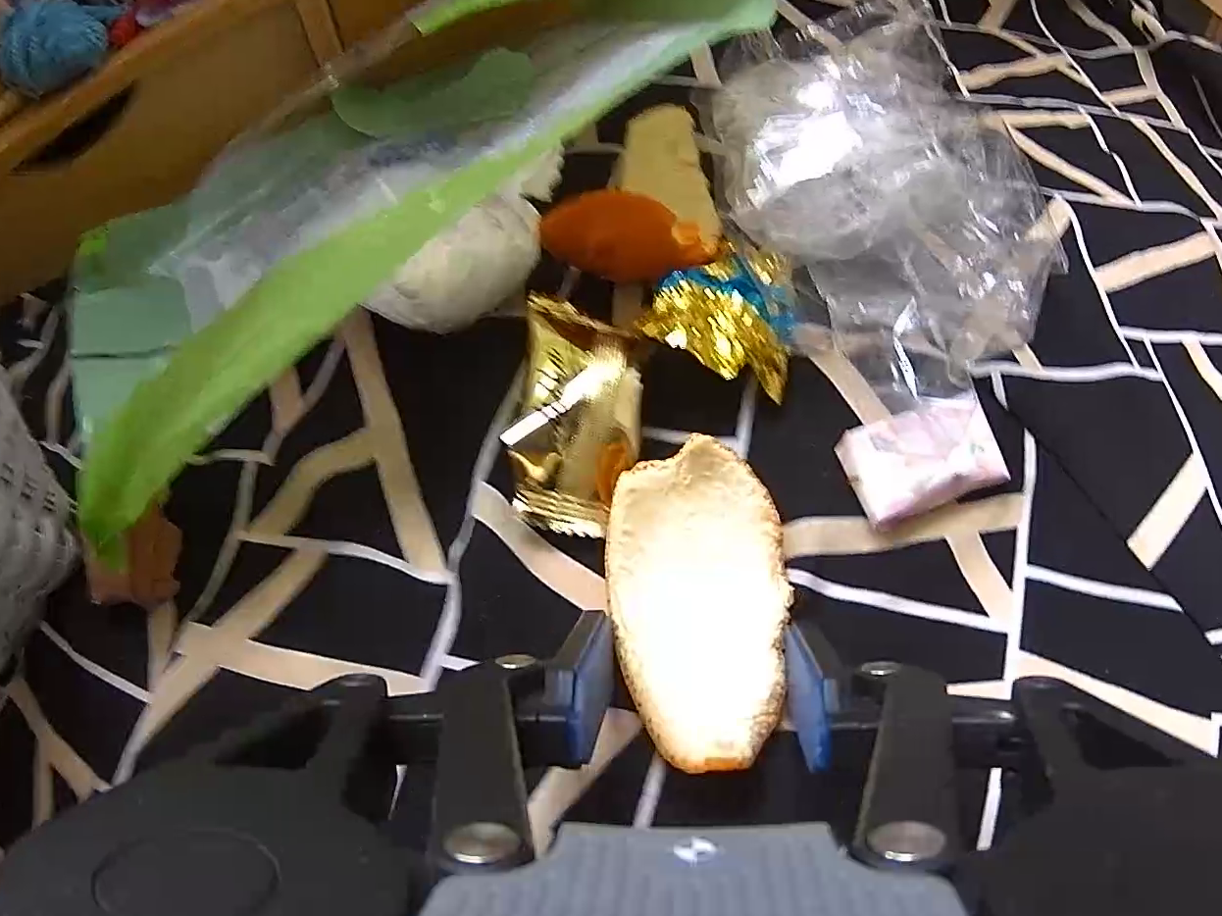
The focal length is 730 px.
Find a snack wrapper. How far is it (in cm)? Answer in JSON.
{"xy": [571, 439], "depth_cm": 18.1}
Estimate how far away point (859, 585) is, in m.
0.177
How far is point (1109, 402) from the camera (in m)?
0.203
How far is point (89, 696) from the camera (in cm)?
15.3
